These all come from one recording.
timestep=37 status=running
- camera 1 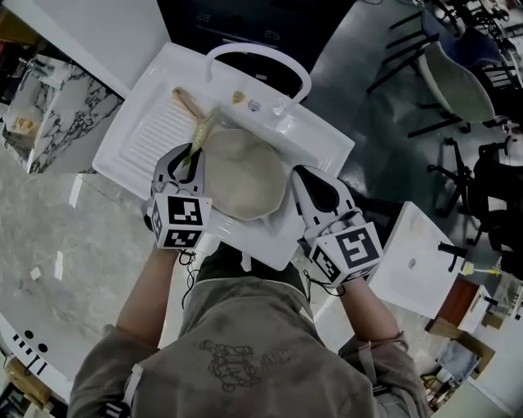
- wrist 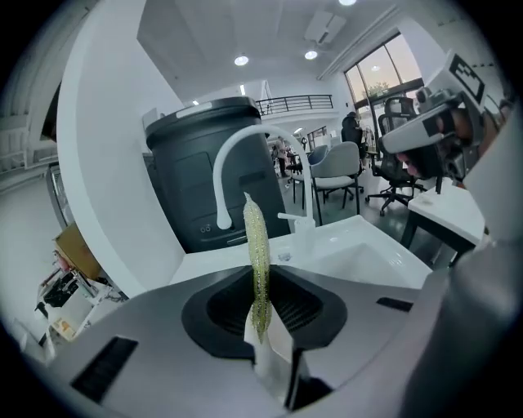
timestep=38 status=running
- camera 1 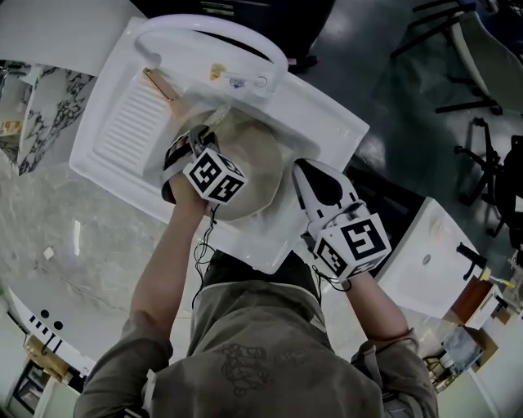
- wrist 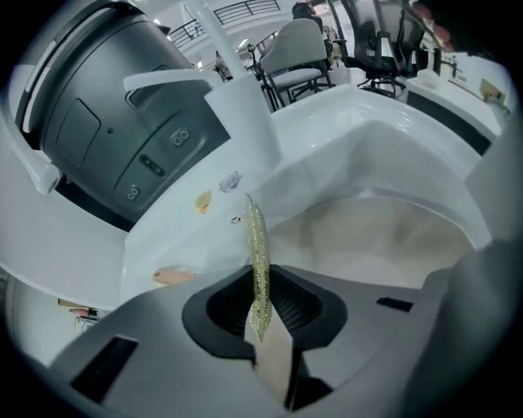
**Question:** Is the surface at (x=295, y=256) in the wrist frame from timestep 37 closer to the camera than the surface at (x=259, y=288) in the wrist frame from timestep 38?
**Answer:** Nope.

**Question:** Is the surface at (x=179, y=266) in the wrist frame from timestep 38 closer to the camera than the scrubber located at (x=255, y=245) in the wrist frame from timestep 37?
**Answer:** Nope.

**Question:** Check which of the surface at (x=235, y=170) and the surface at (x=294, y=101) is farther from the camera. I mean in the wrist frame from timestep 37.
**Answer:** surface at (x=294, y=101)

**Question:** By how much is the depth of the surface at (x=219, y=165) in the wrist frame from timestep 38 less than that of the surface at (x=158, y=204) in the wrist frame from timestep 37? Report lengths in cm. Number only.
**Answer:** 18.8

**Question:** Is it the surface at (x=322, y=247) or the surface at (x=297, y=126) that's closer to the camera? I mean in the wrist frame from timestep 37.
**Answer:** surface at (x=322, y=247)

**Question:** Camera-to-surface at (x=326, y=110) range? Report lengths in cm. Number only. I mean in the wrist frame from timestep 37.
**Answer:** 460.4

